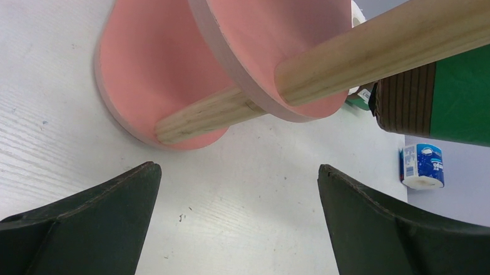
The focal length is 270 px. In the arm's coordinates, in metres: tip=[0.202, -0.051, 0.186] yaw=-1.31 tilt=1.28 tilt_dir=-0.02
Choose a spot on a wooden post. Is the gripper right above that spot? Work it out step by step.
Wooden post: at (455, 19)
Going straight down, the gripper lands at: (122, 188)
Offset right in the image ≈ 0.021 m
Offset up in the image ≈ 0.049 m
Image right, in the arm's axes = (cos(yaw), sin(yaw)) = (cos(-1.31), sin(-1.31)) = (0.258, -0.966)
Image up, in the arm's axes = (-sin(yaw), cos(yaw)) = (0.966, 0.258)
Move = offset right * image right + offset up * image up = 0.021 * (0.258, -0.966) + 0.049 * (0.966, 0.258) = (0.053, -0.008) m
Goal = tip + move = (0.202, -0.051) + (0.053, -0.008) = (0.255, -0.059) m
Length of the move = sqrt(0.053^2 + (-0.008)^2) = 0.054 m
Lined up (within 0.02 m)? 0.054 >= 0.02, so no
